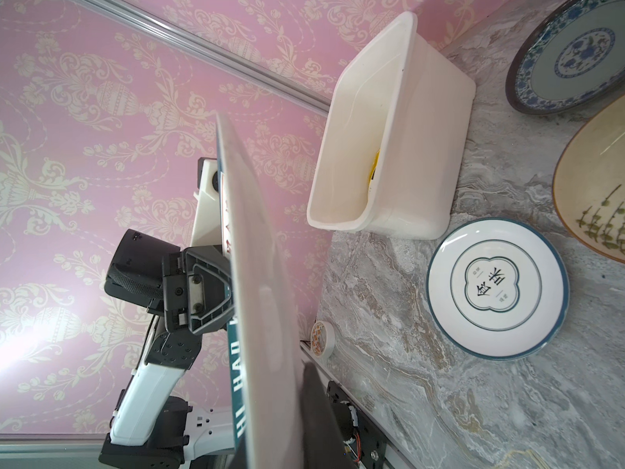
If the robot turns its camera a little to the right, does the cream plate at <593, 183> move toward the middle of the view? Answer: Yes
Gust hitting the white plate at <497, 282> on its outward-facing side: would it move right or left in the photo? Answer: Left
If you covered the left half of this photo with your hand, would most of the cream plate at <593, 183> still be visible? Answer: Yes
